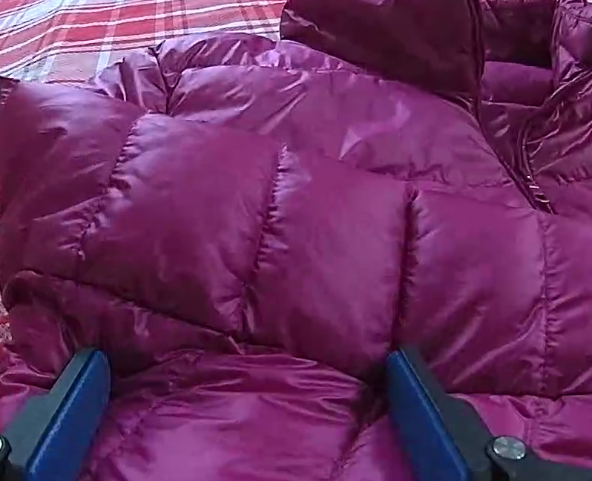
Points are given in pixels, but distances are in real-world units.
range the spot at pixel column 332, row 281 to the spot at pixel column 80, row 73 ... 22.5 centimetres
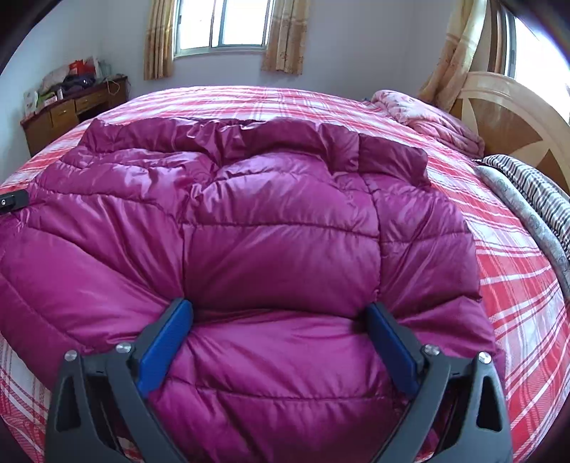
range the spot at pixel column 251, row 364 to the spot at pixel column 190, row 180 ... 12.0 centimetres
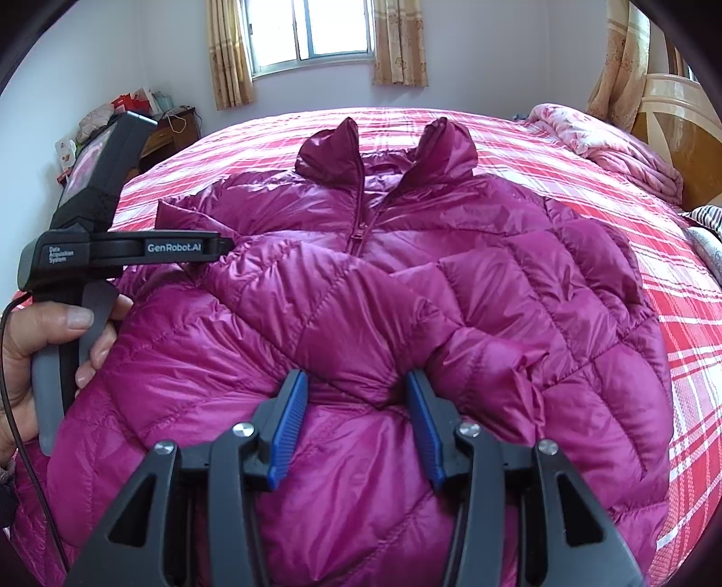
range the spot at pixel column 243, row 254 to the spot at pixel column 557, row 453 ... 18.0 centimetres
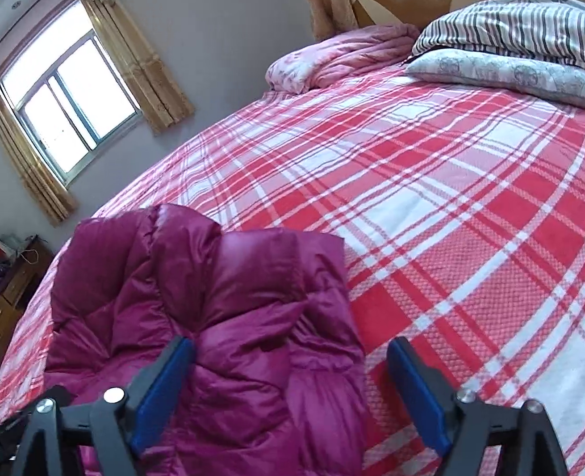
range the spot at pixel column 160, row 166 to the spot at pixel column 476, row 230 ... 114.1 centimetres
